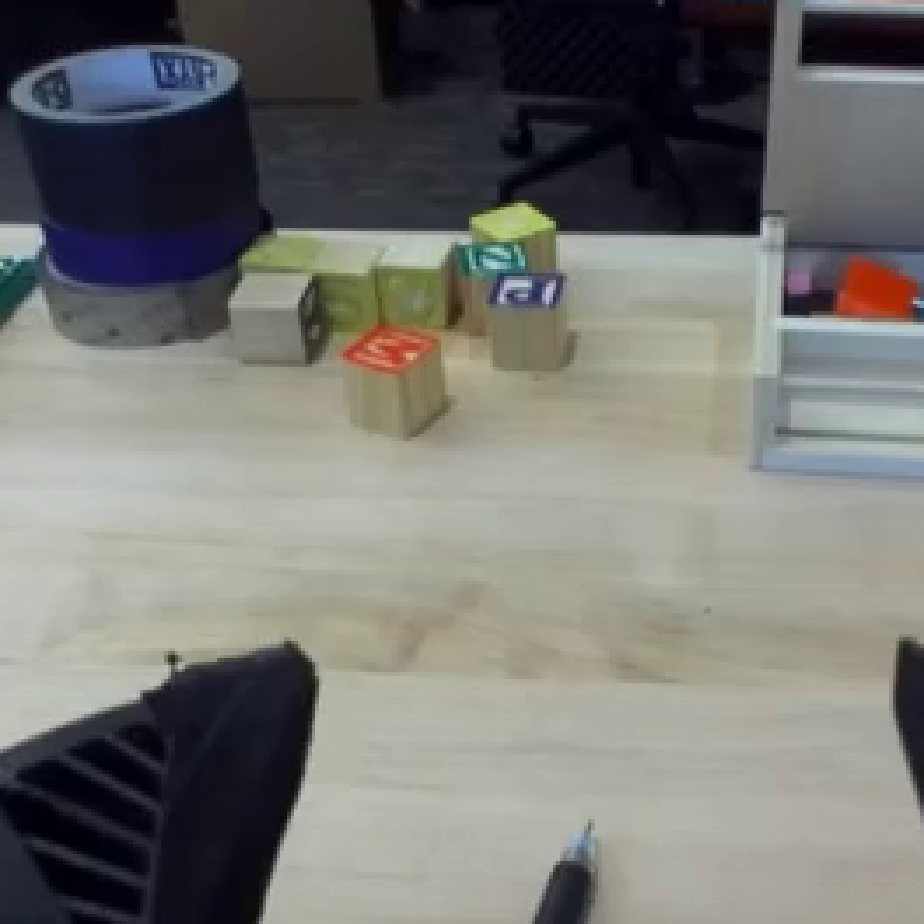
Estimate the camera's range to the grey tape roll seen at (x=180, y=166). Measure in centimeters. 52.2 cm, roughly.
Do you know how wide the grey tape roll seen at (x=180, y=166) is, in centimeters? Roughly 8.8 cm.
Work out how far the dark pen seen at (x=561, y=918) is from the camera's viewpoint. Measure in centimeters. Approximately 32.2 cm.
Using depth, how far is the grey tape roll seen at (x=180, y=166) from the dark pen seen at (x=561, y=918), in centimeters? 36.1 cm
